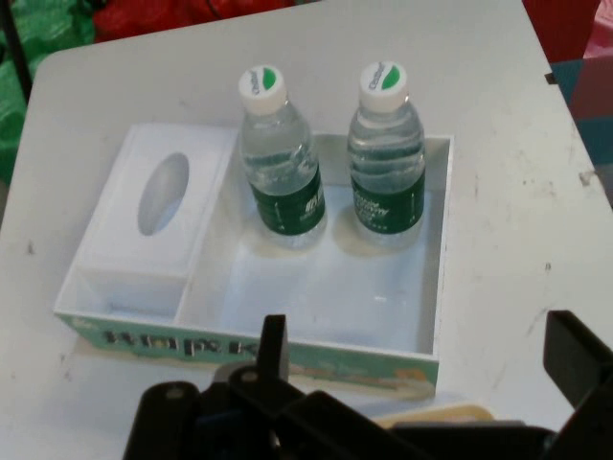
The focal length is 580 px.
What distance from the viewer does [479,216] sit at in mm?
538

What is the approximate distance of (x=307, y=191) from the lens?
47.3 centimetres

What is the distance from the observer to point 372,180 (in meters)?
0.443

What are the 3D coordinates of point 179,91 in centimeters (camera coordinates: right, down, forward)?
(-15.2, -16.4, 69.2)

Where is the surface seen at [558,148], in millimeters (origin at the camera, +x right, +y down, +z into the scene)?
(242, -79, 563)

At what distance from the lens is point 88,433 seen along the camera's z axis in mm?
491

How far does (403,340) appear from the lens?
486 mm

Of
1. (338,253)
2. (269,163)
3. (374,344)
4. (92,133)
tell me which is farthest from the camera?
(92,133)

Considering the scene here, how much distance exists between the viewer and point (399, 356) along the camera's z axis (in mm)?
402

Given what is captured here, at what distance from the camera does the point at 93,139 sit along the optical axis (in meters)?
0.673

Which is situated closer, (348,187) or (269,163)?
(269,163)

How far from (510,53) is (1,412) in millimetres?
616

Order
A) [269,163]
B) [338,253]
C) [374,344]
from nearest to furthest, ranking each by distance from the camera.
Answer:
[269,163], [374,344], [338,253]

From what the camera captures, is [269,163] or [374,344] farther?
[374,344]

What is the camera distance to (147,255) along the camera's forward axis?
481 mm

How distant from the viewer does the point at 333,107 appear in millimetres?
639

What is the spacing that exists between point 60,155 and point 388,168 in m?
0.417

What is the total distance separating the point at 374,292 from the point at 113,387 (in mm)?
243

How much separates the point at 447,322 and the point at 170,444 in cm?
41.3

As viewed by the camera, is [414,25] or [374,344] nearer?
[374,344]

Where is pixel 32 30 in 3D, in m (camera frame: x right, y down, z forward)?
(-0.419, -0.305, 0.892)

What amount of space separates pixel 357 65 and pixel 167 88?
229 millimetres

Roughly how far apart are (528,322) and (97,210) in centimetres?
37.9
